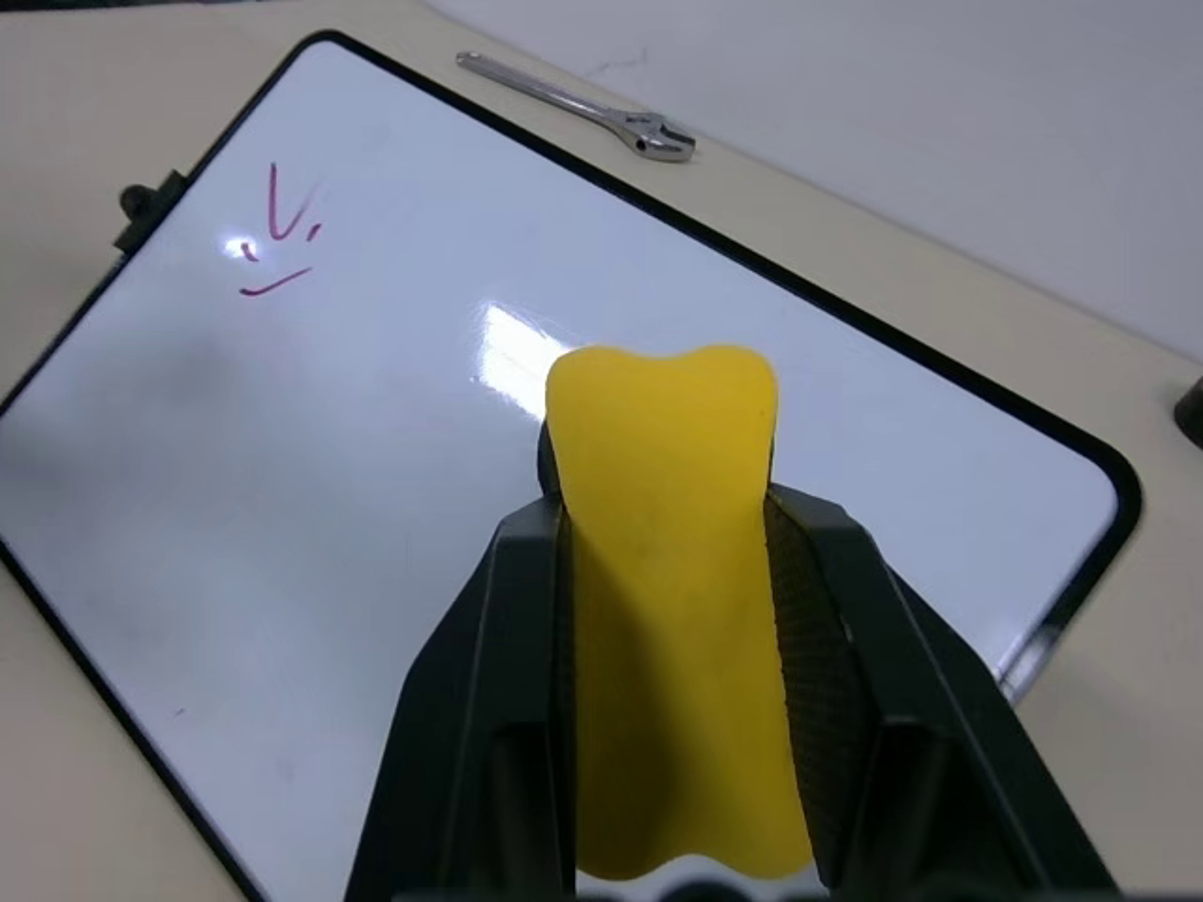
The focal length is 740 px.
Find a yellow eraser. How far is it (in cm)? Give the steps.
Position in the image: (662, 442)
Edges: (660, 360), (694, 851)
Size in pixels = sqrt((694 - 660)^2 + (851 - 360)^2) = 492 px
Physical size: about 6.3 cm
Distance from the camera = focal length * physical size / size in pixels = 740 * 6.3 / 492 = 9.5 cm
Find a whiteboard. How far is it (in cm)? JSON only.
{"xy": [269, 451], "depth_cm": 21.6}
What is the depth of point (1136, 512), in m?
0.15
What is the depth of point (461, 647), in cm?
6.9
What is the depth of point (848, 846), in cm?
6.9
